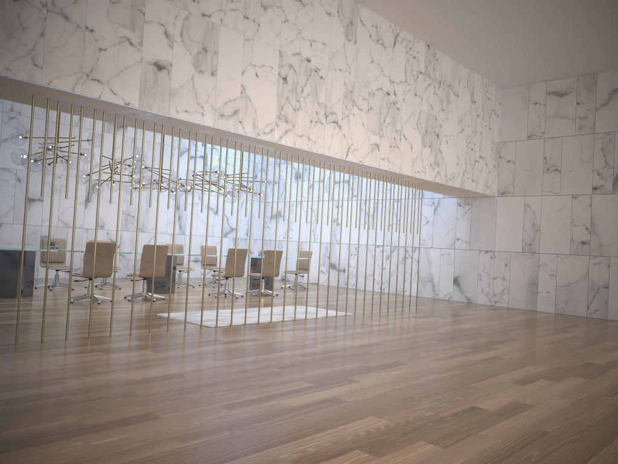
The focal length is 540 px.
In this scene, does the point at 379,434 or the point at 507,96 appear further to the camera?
the point at 507,96

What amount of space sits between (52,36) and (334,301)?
758 centimetres

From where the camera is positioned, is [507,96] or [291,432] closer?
[291,432]

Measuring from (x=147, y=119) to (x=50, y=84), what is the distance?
4.37ft

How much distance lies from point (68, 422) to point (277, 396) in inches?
56.1

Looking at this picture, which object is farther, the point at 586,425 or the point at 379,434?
the point at 586,425

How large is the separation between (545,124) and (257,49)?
294 inches

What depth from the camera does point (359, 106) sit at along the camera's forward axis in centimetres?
855

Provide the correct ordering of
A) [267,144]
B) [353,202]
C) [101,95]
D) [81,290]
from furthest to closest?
[353,202], [81,290], [267,144], [101,95]

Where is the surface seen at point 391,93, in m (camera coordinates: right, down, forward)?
(1.43, -2.38, 9.19)

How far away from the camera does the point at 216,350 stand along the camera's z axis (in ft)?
18.0

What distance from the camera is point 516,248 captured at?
11931 mm

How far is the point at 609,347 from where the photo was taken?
7115 mm

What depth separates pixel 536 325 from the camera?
8994 mm

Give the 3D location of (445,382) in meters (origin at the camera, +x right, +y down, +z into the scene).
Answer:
(1.19, 1.31, 4.68)

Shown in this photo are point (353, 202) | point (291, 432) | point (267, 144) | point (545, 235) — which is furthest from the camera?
point (353, 202)

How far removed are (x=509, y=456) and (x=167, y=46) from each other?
17.2 feet

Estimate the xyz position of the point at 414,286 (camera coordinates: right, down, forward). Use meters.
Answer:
(2.70, 1.39, 13.67)

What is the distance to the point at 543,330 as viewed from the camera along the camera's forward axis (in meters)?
8.43

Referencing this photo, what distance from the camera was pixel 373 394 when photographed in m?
4.16

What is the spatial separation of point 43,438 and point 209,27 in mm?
5030

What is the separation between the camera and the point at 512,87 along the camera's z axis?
40.1 feet

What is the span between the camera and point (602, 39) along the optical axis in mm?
9329
